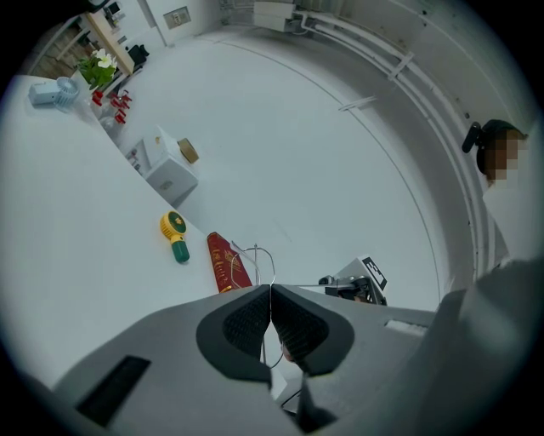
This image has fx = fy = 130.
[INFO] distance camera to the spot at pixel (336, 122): 83 cm.
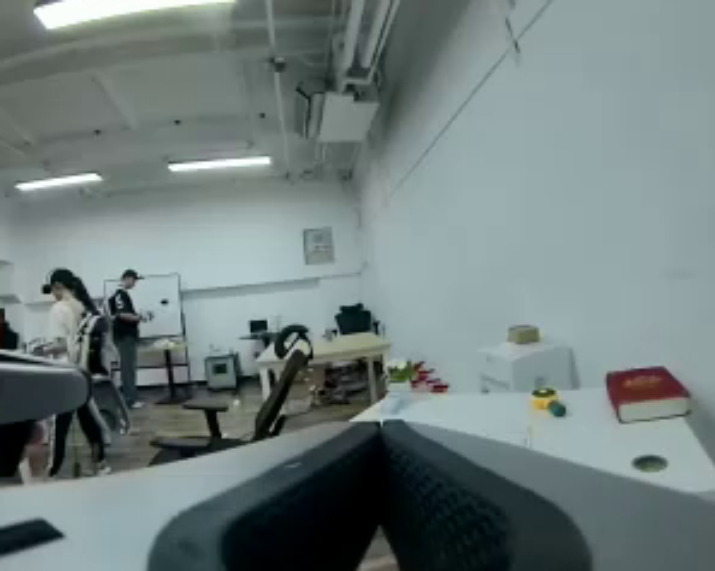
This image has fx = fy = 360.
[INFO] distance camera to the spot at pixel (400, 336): 413 cm.
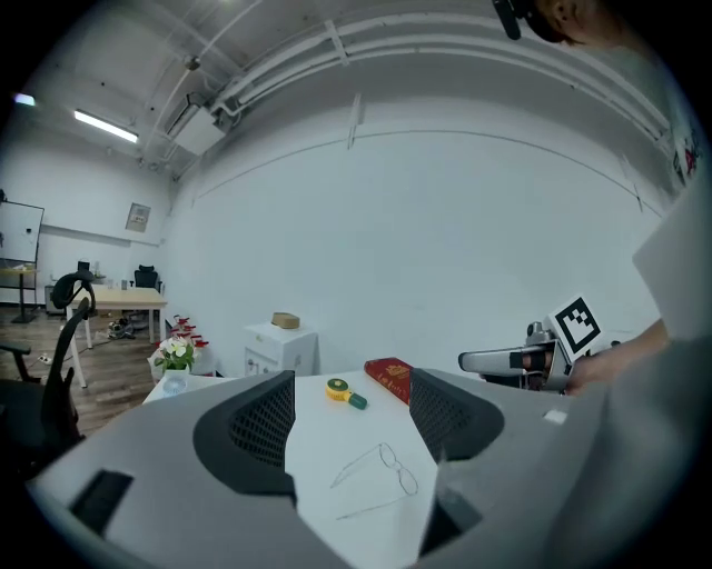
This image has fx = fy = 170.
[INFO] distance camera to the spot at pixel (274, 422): 6 cm.
